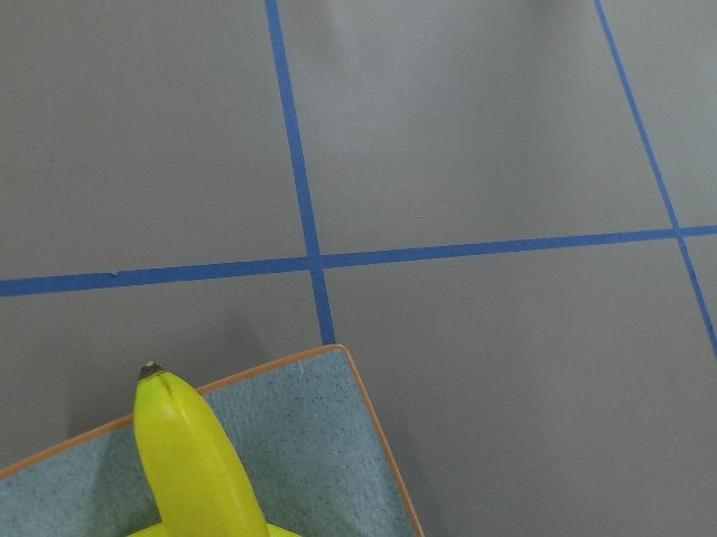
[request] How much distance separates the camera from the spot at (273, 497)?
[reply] 29.9cm
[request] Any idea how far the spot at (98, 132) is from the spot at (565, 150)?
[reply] 41.8cm
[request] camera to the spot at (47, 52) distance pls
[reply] 35.2cm
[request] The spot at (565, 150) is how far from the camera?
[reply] 51.8cm
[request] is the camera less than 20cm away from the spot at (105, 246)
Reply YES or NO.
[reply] NO
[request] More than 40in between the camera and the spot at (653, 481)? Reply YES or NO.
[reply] NO
